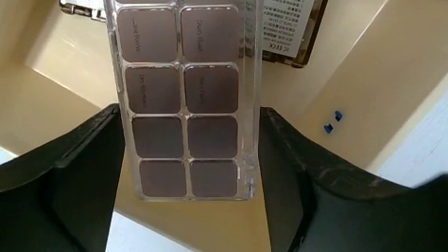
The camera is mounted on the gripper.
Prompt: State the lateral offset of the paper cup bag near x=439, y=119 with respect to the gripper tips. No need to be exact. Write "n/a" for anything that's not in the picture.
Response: n/a

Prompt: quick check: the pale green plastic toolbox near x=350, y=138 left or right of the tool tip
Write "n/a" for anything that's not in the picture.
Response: n/a

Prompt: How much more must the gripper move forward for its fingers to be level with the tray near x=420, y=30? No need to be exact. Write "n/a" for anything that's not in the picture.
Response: Approximately 3 cm.

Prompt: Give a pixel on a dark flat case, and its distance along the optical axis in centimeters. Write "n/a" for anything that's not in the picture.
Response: x=292, y=11, 18 cm

